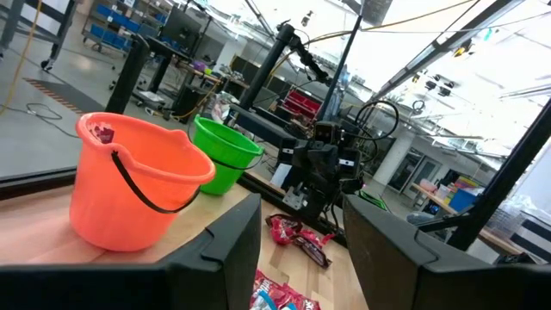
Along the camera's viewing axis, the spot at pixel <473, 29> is 231.4 cm out.
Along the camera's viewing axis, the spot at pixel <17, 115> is 222.6 cm out.
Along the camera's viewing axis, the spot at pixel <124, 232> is 31.6 cm out.
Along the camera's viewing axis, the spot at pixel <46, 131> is 223.3 cm out.
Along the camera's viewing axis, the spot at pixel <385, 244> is 7.3 cm out.
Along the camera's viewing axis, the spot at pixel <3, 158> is 170.2 cm out.
